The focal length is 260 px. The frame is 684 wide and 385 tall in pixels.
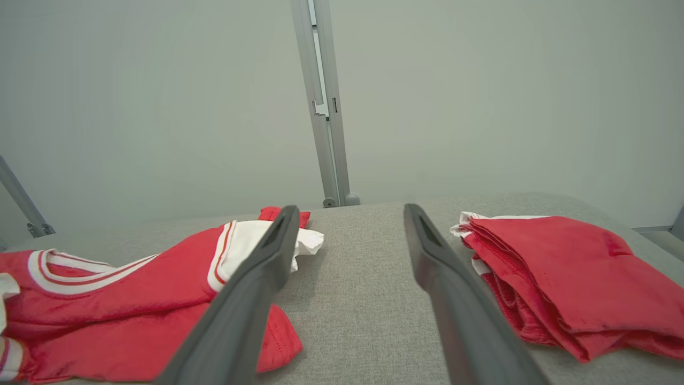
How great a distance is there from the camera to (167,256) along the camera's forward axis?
0.290m

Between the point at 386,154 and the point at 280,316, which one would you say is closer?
the point at 280,316

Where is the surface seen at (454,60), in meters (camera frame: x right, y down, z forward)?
(0.257, -0.294, 0.589)

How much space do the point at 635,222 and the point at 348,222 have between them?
94.0cm

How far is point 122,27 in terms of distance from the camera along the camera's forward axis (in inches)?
23.02

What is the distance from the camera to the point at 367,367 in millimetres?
200

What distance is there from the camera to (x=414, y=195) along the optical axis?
0.741m

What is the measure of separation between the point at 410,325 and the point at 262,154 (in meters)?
0.592

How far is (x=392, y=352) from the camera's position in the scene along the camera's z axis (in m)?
0.208

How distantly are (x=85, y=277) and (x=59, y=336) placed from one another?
0.058m

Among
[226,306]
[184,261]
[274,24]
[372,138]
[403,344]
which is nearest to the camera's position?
[226,306]

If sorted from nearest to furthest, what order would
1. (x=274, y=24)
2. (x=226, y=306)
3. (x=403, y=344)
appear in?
(x=226, y=306) < (x=403, y=344) < (x=274, y=24)

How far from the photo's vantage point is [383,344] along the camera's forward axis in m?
0.214

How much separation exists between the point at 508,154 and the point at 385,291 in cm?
60.3

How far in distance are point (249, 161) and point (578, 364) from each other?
28.10 inches

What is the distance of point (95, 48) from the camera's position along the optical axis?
607 millimetres

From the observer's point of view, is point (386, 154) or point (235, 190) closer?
point (386, 154)

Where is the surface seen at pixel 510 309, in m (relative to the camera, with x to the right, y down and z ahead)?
(0.146, 0.102, 0.222)

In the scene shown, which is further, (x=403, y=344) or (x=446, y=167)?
(x=446, y=167)

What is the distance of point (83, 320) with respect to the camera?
0.240m

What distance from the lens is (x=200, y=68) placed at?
24.36 inches

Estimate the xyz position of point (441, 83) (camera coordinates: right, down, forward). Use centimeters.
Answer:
(23.5, -25.1, 61.2)

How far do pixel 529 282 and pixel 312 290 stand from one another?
19.4cm
